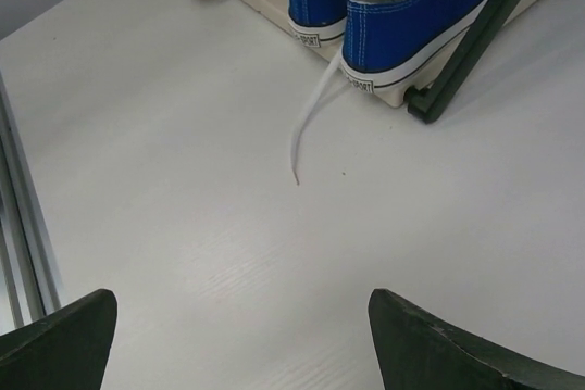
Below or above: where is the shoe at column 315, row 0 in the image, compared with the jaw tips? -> Above.
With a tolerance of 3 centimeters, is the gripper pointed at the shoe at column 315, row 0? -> nope
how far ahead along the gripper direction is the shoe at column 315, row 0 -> 33.9 centimeters.
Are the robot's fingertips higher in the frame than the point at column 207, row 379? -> Yep.
